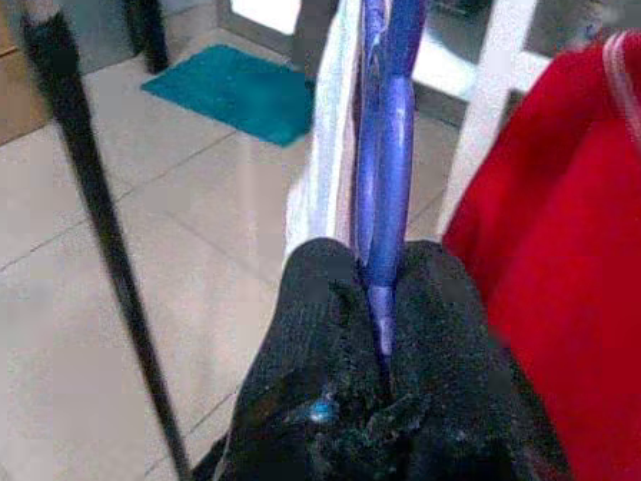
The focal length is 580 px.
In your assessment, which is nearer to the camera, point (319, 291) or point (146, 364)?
point (319, 291)

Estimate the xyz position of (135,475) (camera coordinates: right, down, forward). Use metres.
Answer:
(-0.282, 0.358, 0.886)

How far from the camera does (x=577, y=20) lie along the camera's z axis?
879mm

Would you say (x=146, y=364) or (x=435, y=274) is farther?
(x=146, y=364)

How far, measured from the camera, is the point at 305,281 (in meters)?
0.08

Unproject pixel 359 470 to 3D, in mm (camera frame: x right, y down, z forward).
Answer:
(4, 24, 60)

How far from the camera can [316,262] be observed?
84 millimetres

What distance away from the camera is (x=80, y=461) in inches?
35.51

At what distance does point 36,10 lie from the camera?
36.8 centimetres

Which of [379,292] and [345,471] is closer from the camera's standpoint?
[345,471]

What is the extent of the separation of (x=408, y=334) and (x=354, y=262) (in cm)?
1.8

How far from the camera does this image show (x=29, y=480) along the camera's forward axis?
882 mm

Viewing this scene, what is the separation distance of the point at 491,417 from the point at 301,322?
2.5 centimetres

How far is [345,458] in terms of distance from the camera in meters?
0.06

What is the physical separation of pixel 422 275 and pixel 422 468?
2.8 cm

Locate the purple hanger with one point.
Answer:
(384,163)

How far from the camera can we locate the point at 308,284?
79 mm

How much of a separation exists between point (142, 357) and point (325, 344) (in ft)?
1.96
